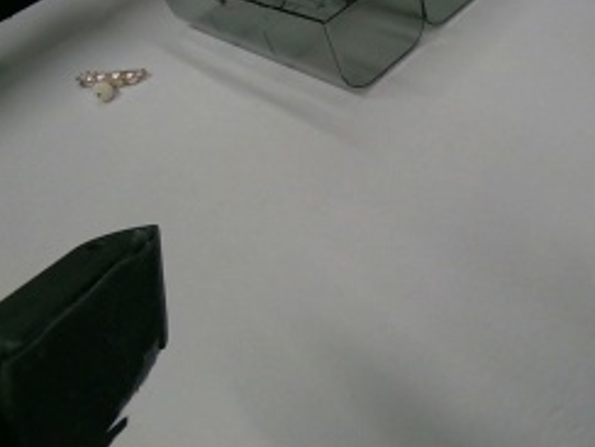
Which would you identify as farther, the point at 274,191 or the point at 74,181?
the point at 74,181

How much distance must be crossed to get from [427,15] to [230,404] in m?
0.212

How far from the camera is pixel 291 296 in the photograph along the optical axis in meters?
0.205

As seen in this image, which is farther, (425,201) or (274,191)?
(274,191)

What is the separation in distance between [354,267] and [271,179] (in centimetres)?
7.0

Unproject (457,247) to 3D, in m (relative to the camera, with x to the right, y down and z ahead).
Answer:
(0.059, 0.009, 0.190)

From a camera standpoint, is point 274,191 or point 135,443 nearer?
point 135,443

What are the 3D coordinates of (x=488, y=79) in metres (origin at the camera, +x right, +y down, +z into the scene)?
(0.091, -0.068, 0.240)

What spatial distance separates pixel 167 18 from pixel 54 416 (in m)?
0.392

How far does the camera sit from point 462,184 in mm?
207

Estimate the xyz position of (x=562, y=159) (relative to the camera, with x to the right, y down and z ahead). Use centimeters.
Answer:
(10.4, -2.5, 19.6)

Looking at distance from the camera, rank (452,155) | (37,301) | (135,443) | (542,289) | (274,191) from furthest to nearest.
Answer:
(274,191)
(452,155)
(135,443)
(542,289)
(37,301)

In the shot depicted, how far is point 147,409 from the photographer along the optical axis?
198 mm

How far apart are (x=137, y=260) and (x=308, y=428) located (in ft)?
0.360

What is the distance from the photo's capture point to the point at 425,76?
257mm

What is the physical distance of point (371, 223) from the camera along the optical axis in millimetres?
212

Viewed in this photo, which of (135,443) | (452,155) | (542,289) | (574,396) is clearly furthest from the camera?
(452,155)

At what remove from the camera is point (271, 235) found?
228mm

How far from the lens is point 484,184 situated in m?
0.203

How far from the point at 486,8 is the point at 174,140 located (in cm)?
18.6

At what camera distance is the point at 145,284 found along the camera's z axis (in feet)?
0.273

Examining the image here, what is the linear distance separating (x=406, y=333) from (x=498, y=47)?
6.24 inches

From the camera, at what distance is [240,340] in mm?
201
